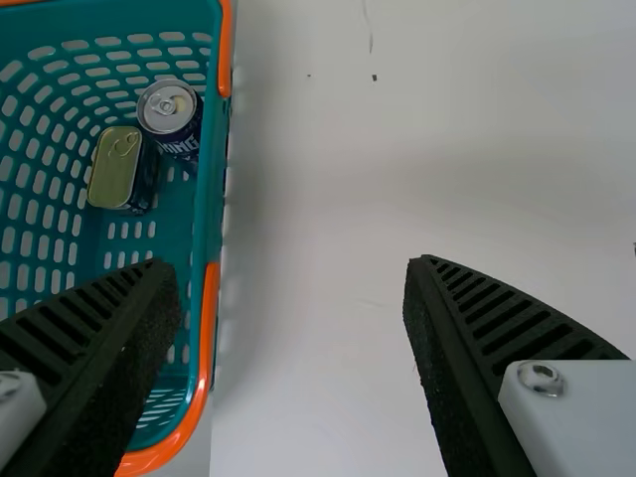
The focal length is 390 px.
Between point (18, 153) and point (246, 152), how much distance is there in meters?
0.25

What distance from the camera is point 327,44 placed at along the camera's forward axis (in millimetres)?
351

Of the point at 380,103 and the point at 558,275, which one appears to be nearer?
the point at 558,275

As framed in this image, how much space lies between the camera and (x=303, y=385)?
283 millimetres

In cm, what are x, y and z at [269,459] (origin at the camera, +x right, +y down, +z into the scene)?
(-3.4, 16.2, 27.3)

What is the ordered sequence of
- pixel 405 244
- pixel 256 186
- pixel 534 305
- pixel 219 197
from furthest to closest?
pixel 256 186, pixel 405 244, pixel 219 197, pixel 534 305

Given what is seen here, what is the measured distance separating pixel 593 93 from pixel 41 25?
0.50m

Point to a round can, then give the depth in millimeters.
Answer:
(169, 106), 336 millimeters

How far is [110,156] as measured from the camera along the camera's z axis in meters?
0.45

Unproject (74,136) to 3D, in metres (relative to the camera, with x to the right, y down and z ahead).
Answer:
(-0.289, -0.113, 0.454)

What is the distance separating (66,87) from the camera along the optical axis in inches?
16.70

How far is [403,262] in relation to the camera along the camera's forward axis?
29.8 cm

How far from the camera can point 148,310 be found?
93 mm

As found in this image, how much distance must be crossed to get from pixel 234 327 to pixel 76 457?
0.24 meters

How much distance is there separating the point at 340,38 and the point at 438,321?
0.33 m

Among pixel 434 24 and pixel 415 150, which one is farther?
pixel 434 24

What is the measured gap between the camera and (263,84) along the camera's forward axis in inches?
13.69

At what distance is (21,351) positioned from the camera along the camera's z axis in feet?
0.24

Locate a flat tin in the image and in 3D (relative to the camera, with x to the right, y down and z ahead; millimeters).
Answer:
(114, 169), at (-235, -73, 445)
